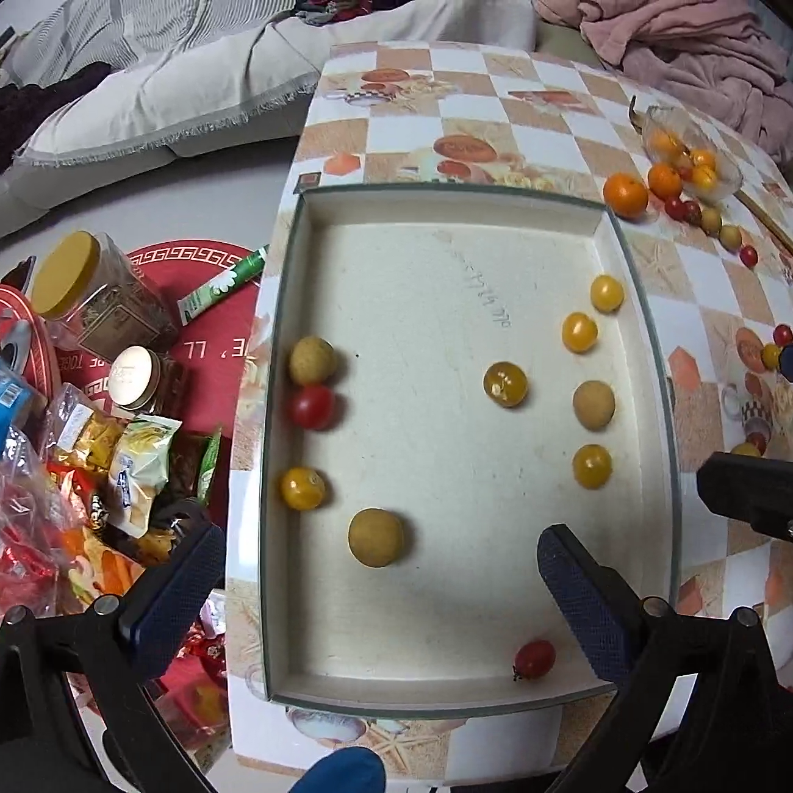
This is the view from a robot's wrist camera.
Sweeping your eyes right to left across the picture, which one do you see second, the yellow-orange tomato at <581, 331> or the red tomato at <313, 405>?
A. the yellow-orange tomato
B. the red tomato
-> B
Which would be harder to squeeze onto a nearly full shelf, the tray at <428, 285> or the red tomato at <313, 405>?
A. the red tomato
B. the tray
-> B
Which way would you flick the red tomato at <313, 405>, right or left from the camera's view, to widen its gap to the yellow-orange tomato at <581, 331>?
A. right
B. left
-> B
